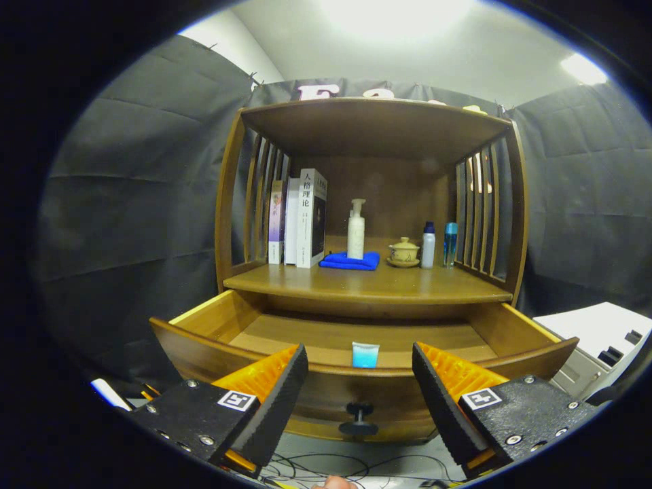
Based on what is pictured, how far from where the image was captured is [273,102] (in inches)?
37.65

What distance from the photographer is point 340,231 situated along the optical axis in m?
0.68

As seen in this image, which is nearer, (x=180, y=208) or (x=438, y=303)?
(x=438, y=303)

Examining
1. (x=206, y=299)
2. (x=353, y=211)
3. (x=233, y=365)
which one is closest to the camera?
(x=233, y=365)

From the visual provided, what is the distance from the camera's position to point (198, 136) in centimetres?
79.9

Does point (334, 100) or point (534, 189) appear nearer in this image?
point (334, 100)

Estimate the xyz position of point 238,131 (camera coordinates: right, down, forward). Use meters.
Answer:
(-0.177, -0.250, 0.355)

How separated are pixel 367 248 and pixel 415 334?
347 mm

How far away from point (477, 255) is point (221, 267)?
577 mm

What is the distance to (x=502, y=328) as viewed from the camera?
257 millimetres

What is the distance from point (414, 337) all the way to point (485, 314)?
150 mm

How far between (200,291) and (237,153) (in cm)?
79.2

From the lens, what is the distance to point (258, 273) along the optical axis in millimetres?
459

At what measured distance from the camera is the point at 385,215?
0.65 metres

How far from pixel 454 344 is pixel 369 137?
53.9 centimetres

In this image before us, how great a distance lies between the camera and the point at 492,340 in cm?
28.0

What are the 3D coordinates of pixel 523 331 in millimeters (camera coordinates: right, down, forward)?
(279, 142, 198)

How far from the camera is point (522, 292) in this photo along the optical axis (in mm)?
806

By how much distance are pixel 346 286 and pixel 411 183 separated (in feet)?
1.43

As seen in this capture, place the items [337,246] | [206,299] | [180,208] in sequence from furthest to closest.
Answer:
1. [206,299]
2. [180,208]
3. [337,246]

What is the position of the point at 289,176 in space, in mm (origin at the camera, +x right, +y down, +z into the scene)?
(-122, -251, 681)

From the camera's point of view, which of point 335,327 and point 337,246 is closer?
point 335,327

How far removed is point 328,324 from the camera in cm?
43.7
